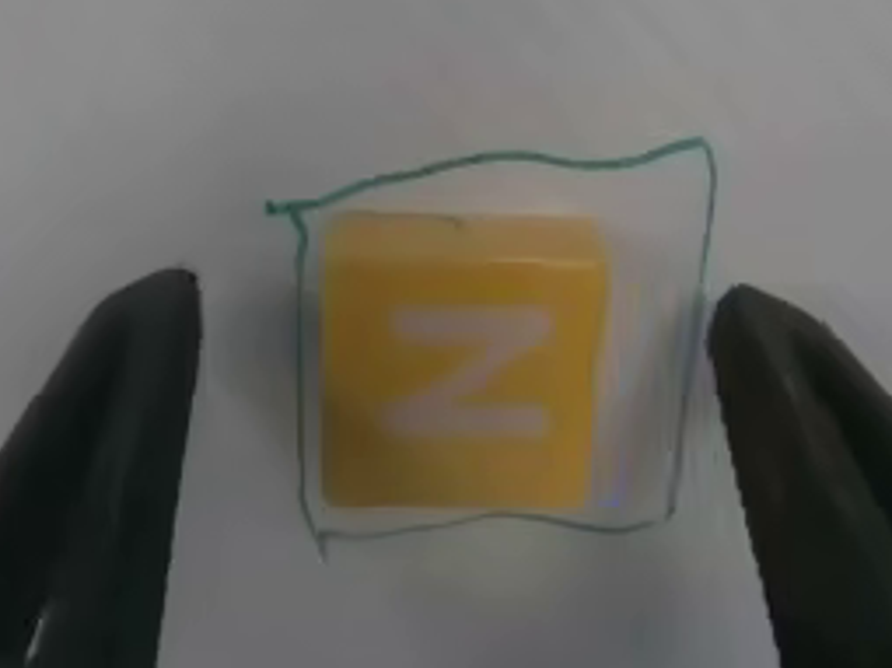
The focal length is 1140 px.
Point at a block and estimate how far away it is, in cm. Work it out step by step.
Location: (463, 299)
Edge pixels: (460, 504), (466, 217)
Apparent size = √((466 - 460)² + (504 - 217)²) = 287 px
True size ≈ 3.4 cm
Distance = focal length × true size / apparent size = 1140 × 3.4 / 287 = 13.5 cm
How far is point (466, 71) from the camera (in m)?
0.123
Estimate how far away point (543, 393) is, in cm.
12.8
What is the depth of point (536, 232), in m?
0.127
